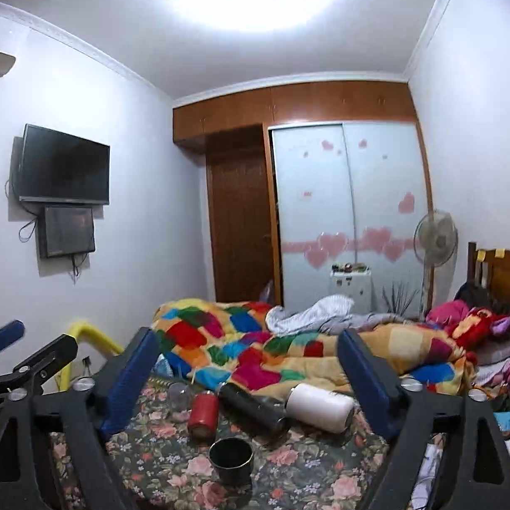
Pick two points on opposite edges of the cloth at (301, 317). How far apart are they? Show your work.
Real size ≈ 43.4 cm
Endpoints: (266, 324), (352, 307)
Apparent size = √((352 - 266)² + (324 - 307)²) = 88 px
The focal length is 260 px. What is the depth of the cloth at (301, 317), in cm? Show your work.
Distance = focal length · real size / apparent size = 260 · 43.4 / 88 = 128.2 cm
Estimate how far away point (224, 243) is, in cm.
312.9
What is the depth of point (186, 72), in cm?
182.8
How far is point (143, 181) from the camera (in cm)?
203.4
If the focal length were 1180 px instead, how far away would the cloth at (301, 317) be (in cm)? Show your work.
Distance = focal length · real size / apparent size = 1180 · 43.4 / 88 = 582.0 cm
